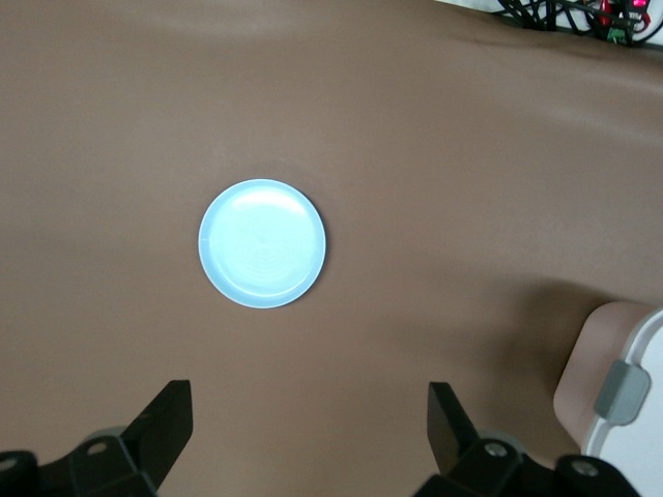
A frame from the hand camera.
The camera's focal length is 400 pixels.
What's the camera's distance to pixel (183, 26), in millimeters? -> 576
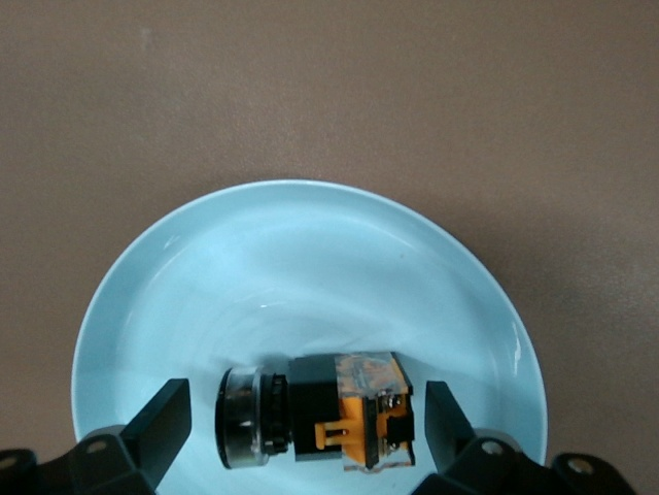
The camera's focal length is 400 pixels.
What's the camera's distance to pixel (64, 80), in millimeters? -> 165
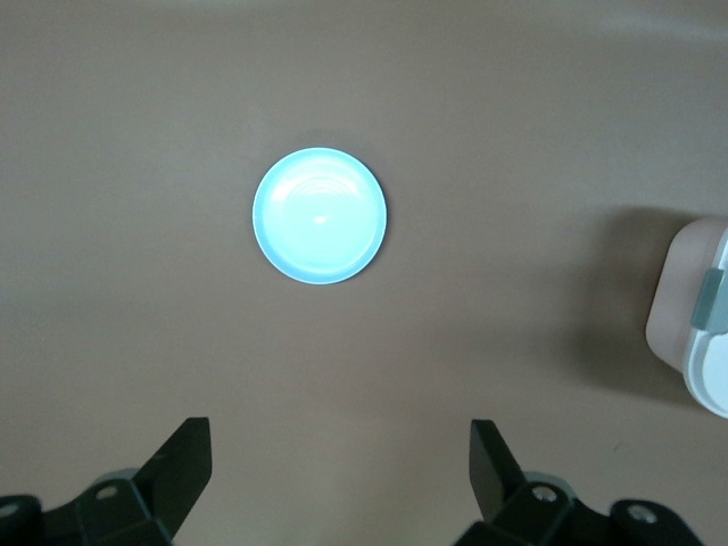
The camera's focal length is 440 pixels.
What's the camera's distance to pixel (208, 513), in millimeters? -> 700
